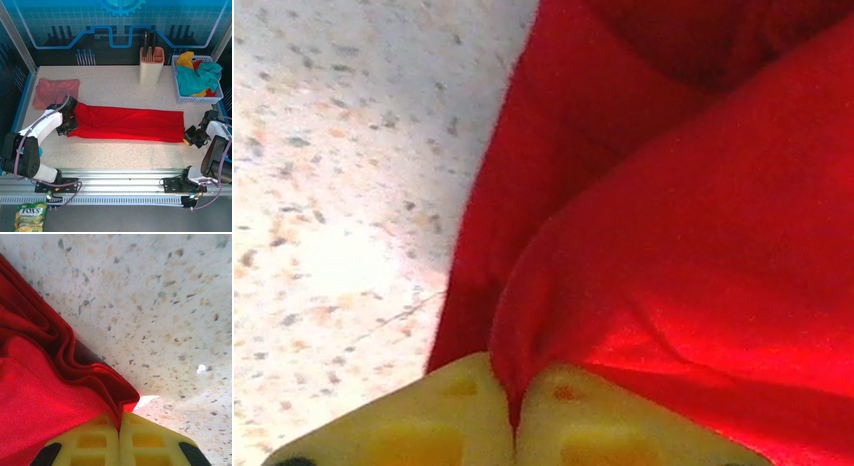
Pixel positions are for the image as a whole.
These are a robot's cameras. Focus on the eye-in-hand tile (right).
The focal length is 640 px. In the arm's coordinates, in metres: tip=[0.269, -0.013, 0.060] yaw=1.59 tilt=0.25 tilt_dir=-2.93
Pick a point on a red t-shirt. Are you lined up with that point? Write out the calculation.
Red t-shirt: pixel (771, 144)
Going straight down, the gripper lands at: (527, 264)
Offset right in the picture ≈ 0.047 m
Offset up in the picture ≈ 0.029 m
Picture right, in the arm's axes = (cos(yaw), sin(yaw)) = (cos(1.59), sin(1.59)) = (-0.019, 1.000)
Picture up, in the arm's axes = (-sin(yaw), cos(yaw)) = (-1.000, -0.019)
Move = offset right × picture right + offset up × picture up = 0.047 × (-0.019, 1.000) + 0.029 × (-1.000, -0.019) = (-0.030, 0.046) m
Target = tip + move = (0.269, -0.013) + (-0.030, 0.046) = (0.239, 0.033) m
Distance to move = √((-0.030)² + 0.046²) = 0.055 m
Lined up (within 0.02 m)? 0.055 ≥ 0.02, so no
